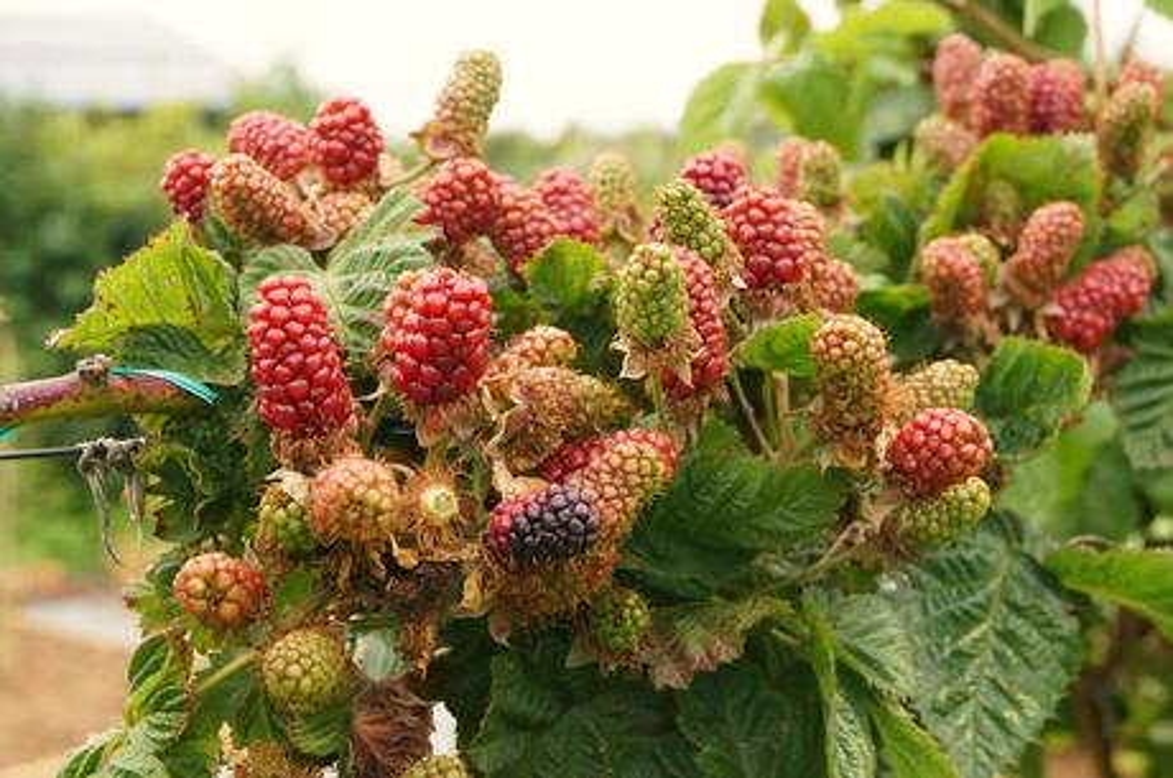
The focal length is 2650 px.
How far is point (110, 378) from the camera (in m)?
0.589
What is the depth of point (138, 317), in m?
0.609
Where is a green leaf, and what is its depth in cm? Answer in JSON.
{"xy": [728, 521], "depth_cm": 61.5}
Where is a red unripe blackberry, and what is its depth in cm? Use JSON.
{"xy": [297, 360], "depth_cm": 55.8}
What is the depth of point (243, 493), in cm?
60.9
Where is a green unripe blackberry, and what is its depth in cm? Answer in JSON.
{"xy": [651, 297], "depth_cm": 56.7}
